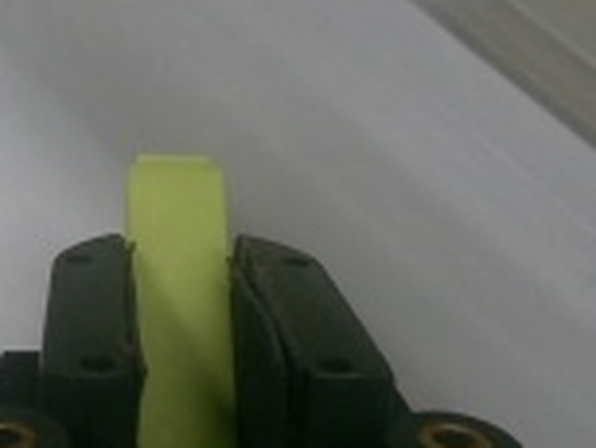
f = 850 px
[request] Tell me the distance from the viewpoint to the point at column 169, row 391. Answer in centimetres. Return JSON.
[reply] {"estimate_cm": 9.2}
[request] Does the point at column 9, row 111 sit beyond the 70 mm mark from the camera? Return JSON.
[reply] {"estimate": true}
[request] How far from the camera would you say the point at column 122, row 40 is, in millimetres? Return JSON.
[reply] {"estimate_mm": 167}
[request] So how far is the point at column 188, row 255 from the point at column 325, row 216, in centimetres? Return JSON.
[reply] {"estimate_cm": 6.3}
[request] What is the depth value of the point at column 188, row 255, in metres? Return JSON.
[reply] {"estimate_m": 0.098}
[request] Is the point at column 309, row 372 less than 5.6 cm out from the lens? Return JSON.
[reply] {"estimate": false}
